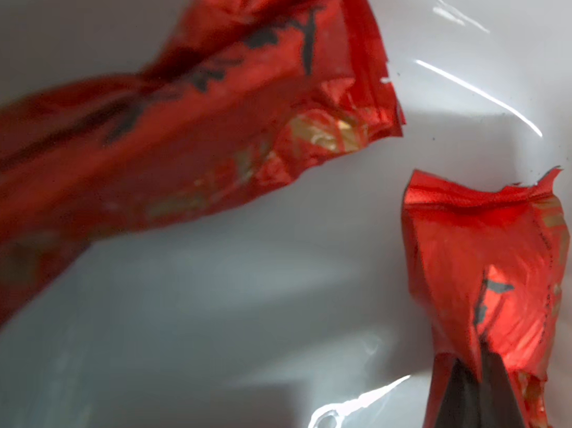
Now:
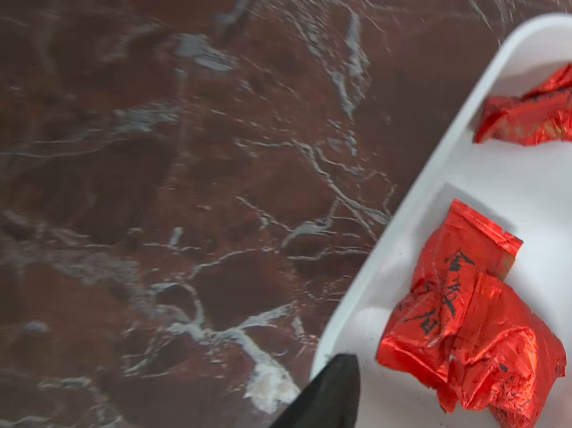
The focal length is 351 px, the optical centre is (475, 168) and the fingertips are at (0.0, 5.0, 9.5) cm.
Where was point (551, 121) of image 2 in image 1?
[307, 111]
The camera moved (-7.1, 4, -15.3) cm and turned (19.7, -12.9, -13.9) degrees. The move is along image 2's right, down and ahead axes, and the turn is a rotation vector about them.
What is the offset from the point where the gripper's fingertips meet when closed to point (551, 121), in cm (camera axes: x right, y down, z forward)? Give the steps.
Match in image 1: (307, 111)
Lens distortion: small
Corrected for the turn = (307, 111) rotated by (-19.7, 12.9, 13.9) degrees = (400, 205)
Parallax in x = 400 - 551 = -151 px
Pixels from centre = 400 - 475 = -75 px
Depth = (focal length * move right - pixels from centre * move ahead) / parallax = (351 * (-7.1) - (-75) * (-15.3)) / (-151) = (-2492.1 - 1147.5) / (-151) = -3639.6 / (-151) = 24.1 cm
Right of the camera = (x - centre x) * depth / focal length = (551 - 475) * 24.1 / 351 = 5.2 cm
Down from the camera = (y - centre y) * depth / focal length = (121 - 168) * 24.1 / 351 = -3.2 cm
Offset = (right, down, depth) - fingertips = (5.2, -3.2, 24.1) - (0.0, 5.0, 9.5) = (5.2, -8.2, 14.6) cm
If I closed now, would that point be between the fingertips? no
